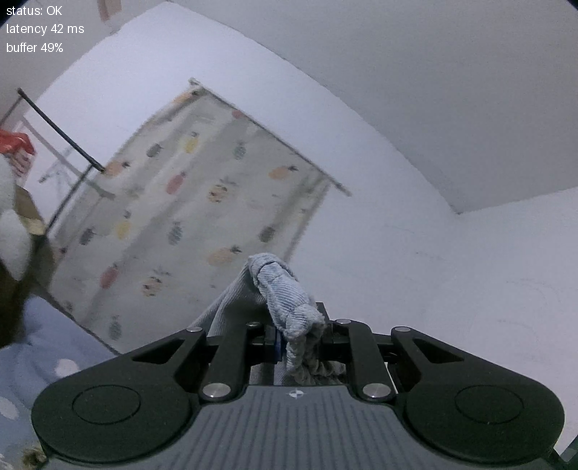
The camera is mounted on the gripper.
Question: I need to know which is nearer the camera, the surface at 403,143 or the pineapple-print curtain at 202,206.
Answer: The pineapple-print curtain at 202,206

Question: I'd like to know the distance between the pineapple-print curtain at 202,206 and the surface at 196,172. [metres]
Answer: Roughly 0.20 m

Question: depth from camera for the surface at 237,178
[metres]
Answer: Roughly 1.40 m

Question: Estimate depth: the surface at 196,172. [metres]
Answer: Roughly 1.33 m

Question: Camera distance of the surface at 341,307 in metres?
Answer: Roughly 1.49 m

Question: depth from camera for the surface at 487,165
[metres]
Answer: Roughly 1.39 m

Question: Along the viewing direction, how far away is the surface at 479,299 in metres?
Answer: Roughly 1.32 m

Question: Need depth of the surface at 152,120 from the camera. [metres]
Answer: Roughly 1.28 m

